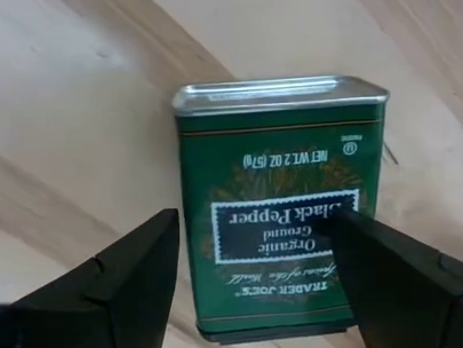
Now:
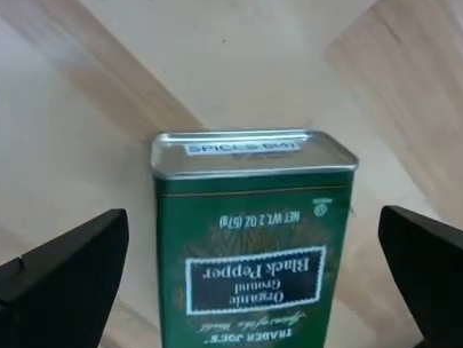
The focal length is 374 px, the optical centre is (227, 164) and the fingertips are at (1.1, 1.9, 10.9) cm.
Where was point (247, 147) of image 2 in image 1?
[273, 93]
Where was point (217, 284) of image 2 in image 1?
[245, 230]
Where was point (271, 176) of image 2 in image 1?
[294, 111]
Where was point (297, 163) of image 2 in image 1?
[322, 98]
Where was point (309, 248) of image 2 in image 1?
[340, 192]
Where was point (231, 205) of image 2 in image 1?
[254, 143]
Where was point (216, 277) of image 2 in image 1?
[243, 222]
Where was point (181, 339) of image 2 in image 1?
[211, 290]
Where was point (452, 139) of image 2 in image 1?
out of view
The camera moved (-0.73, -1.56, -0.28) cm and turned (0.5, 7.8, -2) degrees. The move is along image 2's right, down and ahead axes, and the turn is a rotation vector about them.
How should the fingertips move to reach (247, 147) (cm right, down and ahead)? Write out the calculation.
In image 1: (273, 93)
Lens distortion: small
With the camera's turn undone = (273, 93) rotated by (-0.5, -7.8, 2) degrees = (224, 98)
Shift in y = 98 - 147 = -49 px
Pixels from centre = 98 - 164 = -66 px
Depth = (focal length * move down - pixels from centre * move ahead) / shift = (374 * (-1.56) - (-66) * (-0.28)) / (-49) = (-583.44 - 18.48) / (-49) = -601.92 / (-49) = 12.3 cm
Right of the camera = (x - centre x) * depth / focal length = (247 - 227) * 12.3 / 374 = 0.7 cm
Down from the camera = (y - centre y) * depth / focal length = (147 - 164) * 12.3 / 374 = -0.6 cm
From the fingertips = (right, down, depth) - fingertips = (0.7, -0.6, 12.3) - (1.1, 1.9, 10.9) = (-0.4, -2.5, 1.4) cm
Between the fingers? no
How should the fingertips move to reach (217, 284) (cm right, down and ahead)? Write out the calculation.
In image 1: (245, 230)
Lens distortion: small
With the camera's turn undone = (245, 230) rotated by (-0.5, -7.8, 2) degrees = (192, 233)
Shift in y = 233 - 284 = -51 px
Pixels from centre = 233 - 164 = 69 px
Depth = (focal length * move down - pixels from centre * move ahead) / shift = (374 * (-1.56) - 69 * (-0.28)) / (-51) = (-583.44 - (-19.32)) / (-51) = -564.12 / (-51) = 11.1 cm
Right of the camera = (x - centre x) * depth / focal length = (217 - 227) * 11.1 / 374 = -0.3 cm
Down from the camera = (y - centre y) * depth / focal length = (284 - 164) * 11.1 / 374 = 3.6 cm
From the fingertips = (right, down, depth) - fingertips = (-0.3, 3.6, 11.1) - (1.1, 1.9, 10.9) = (-1.4, 1.7, 0.2) cm
Between the fingers? maybe
